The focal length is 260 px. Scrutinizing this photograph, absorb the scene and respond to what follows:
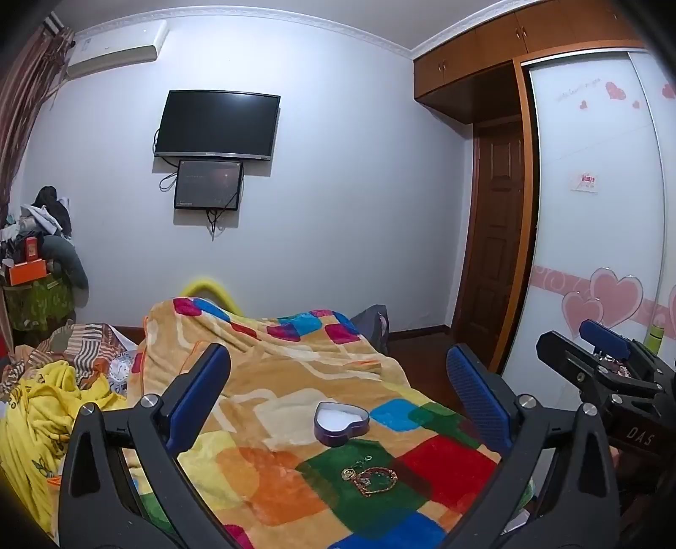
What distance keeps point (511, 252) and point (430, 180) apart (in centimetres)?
87.2

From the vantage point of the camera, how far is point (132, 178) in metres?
1.130

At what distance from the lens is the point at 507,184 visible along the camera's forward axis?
166.1cm

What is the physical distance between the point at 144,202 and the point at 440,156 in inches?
87.93

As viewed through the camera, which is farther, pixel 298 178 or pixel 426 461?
pixel 298 178

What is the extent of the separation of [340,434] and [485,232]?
6.777 feet

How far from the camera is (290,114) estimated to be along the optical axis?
1426mm

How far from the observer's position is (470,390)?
0.296ft

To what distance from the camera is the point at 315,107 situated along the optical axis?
1.471 m

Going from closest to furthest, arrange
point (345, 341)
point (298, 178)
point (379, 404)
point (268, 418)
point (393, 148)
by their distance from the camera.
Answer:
point (268, 418), point (379, 404), point (345, 341), point (298, 178), point (393, 148)

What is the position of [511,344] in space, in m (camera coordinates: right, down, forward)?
(0.898, 0.376, 1.098)

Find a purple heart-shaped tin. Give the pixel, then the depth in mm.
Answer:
[341,423], 405 mm

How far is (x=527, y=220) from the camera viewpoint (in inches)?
38.79

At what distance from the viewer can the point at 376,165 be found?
1724mm

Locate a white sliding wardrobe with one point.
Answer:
(592, 220)

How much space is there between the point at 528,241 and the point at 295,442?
1235 millimetres

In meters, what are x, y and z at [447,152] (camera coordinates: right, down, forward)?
(0.949, -1.045, 1.953)

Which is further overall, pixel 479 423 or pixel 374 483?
pixel 374 483

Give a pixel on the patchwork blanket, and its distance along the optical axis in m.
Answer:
(271, 380), 0.511 m

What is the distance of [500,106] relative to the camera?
1.406 m

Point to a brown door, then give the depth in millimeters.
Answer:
[494, 237], 1827 millimeters
